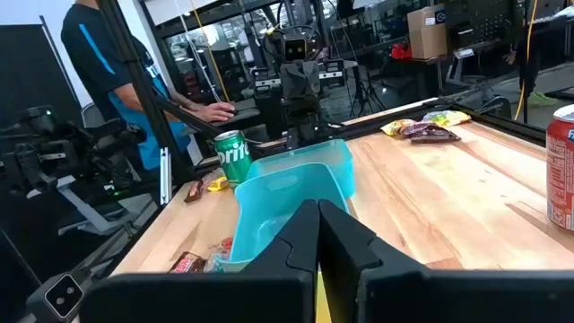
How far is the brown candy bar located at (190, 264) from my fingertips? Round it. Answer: approx 15 in
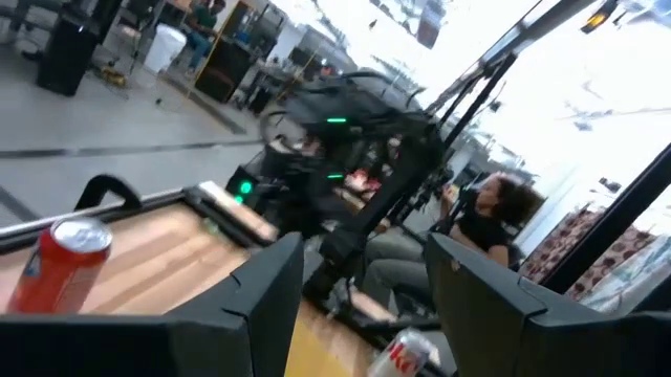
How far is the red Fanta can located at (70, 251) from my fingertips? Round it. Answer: approx 14 in
